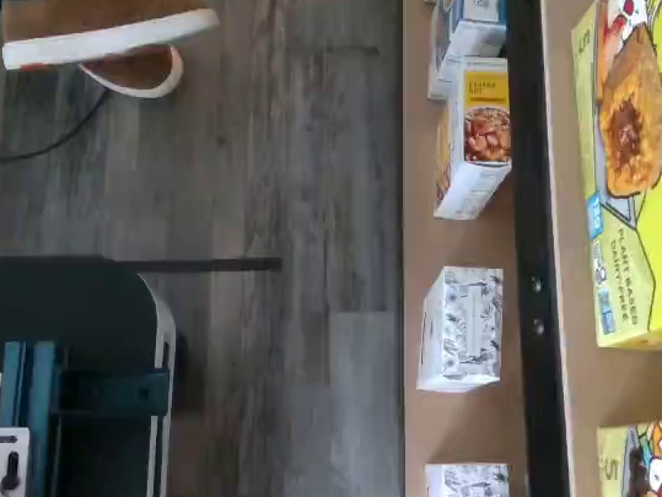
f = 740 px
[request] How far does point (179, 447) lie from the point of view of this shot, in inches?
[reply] Approximately 39.6 in.
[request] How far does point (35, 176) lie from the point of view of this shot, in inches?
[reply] Approximately 43.6 in.
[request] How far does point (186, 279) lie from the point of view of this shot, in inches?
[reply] Approximately 41.9 in.
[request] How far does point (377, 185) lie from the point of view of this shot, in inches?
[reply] Approximately 43.3 in.
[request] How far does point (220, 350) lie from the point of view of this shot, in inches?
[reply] Approximately 40.8 in.
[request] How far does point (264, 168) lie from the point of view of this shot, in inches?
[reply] Approximately 43.6 in.
